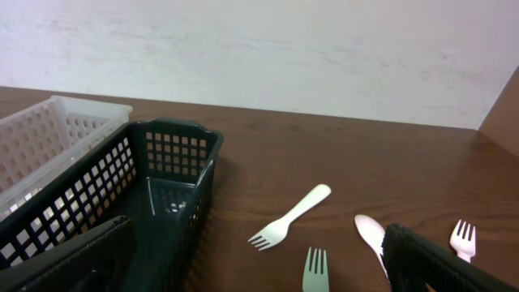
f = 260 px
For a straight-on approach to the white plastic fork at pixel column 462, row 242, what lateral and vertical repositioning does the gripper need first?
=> 24.9 cm right, 16.8 cm down
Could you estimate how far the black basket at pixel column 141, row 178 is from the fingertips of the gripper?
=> roughly 31.3 cm
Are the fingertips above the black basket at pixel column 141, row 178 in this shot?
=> no
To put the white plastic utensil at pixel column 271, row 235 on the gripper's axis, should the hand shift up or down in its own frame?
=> down
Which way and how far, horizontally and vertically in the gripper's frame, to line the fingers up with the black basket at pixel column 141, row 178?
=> 16.2 cm left, 12.3 cm down
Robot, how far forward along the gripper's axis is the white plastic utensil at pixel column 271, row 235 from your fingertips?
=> roughly 16.3 cm
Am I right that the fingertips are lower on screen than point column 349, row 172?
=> yes
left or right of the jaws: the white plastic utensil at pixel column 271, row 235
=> right
